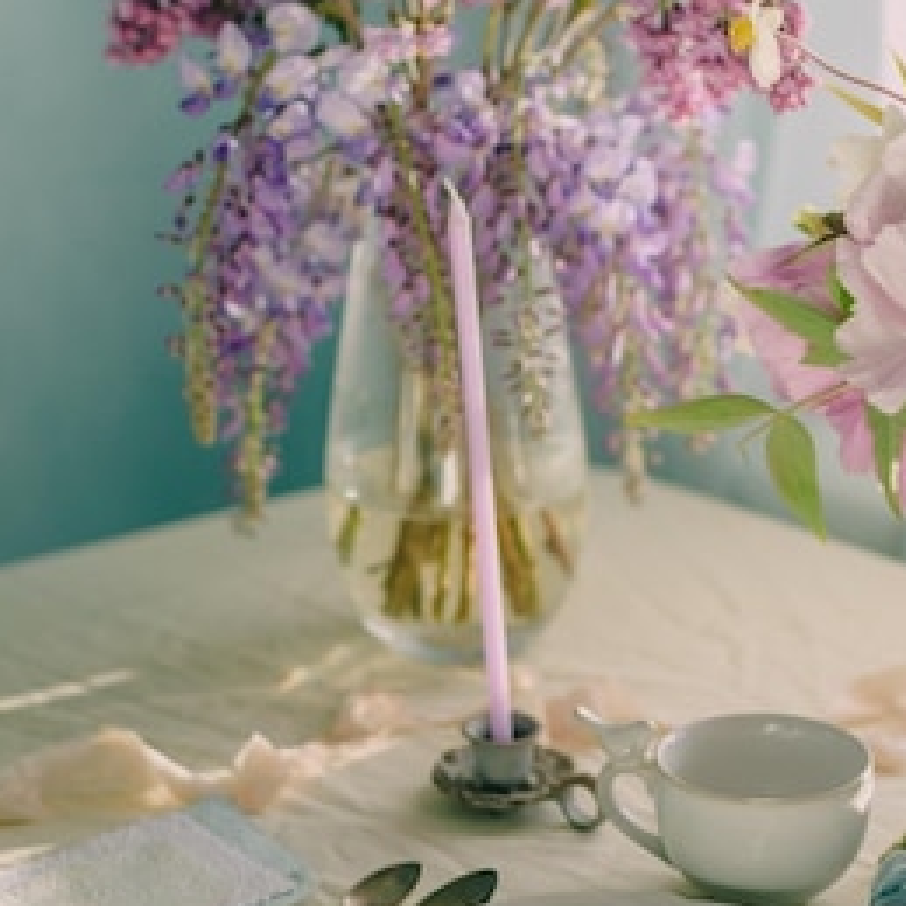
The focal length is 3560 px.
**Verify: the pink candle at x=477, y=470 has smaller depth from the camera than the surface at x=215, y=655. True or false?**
true

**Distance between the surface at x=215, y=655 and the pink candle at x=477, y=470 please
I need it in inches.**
Looks like 12.7 in.

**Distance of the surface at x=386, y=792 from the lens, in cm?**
164.3 cm.

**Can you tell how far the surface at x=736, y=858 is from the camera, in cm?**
About 147.2 cm.

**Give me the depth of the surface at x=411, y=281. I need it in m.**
The depth is 1.660 m.

